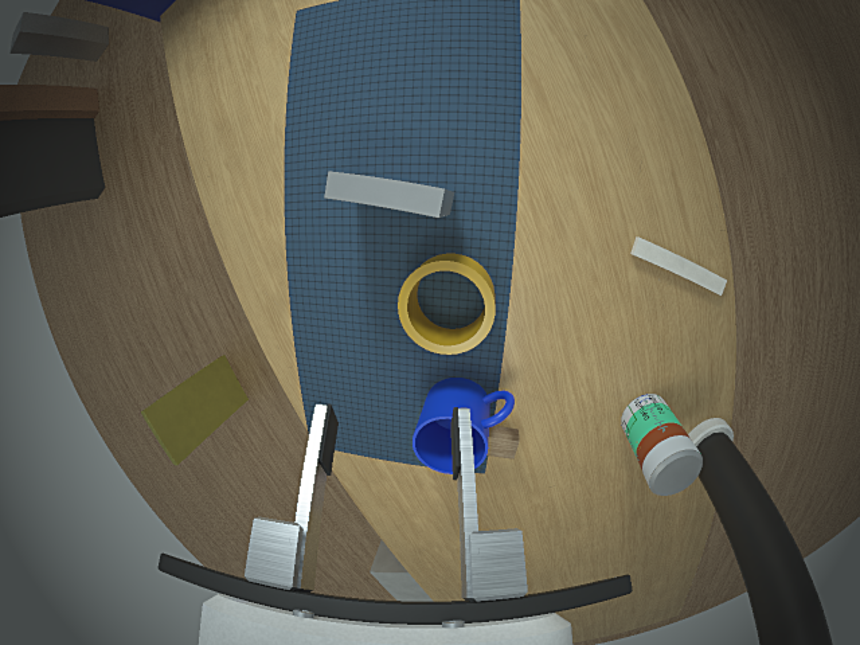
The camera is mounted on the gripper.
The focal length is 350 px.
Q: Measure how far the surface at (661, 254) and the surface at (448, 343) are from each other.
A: 10 in
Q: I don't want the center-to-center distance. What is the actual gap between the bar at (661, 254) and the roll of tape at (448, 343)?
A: 6 in
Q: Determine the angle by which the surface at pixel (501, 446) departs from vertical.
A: 89°
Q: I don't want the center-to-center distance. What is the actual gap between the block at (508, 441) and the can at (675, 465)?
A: 5 in
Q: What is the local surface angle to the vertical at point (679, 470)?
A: 90°
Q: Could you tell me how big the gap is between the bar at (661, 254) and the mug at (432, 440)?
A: 8 in
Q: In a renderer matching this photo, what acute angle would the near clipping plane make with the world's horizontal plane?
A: 22°
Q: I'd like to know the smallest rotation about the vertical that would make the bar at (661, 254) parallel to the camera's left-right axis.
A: 14°
